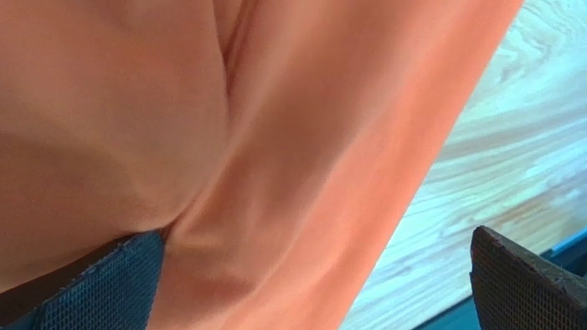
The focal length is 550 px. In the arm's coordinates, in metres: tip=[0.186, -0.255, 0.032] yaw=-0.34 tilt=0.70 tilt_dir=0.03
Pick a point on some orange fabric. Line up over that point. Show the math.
Orange fabric: pixel (104, 50)
Spot straight below the gripper: (272, 201)
Offset right in the image ≈ -0.036 m
Offset up in the image ≈ 0.055 m
Image right, in the arm's axes = (cos(yaw), sin(yaw)) = (cos(-0.34), sin(-0.34)) = (0.943, -0.333)
Image up, in the arm's axes = (-sin(yaw), cos(yaw)) = (0.333, 0.943)
Move = offset right × image right + offset up × image up = -0.036 × (0.943, -0.333) + 0.055 × (0.333, 0.943) = (-0.016, 0.064) m
Target = tip + move = (0.186, -0.255) + (-0.016, 0.064) = (0.170, -0.191) m
Length of the move = √((-0.016)² + 0.064²) = 0.066 m
Lined up before moving (within 0.02 m)? 0.066 ≥ 0.02, so no
